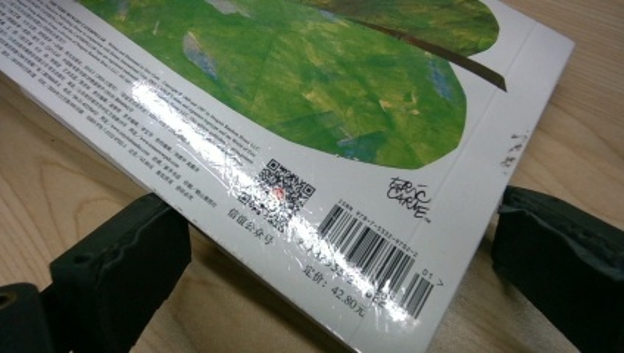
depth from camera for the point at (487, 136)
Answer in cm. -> 9.3
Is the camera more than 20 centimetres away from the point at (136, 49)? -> Nope
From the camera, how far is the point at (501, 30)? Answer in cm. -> 11.0
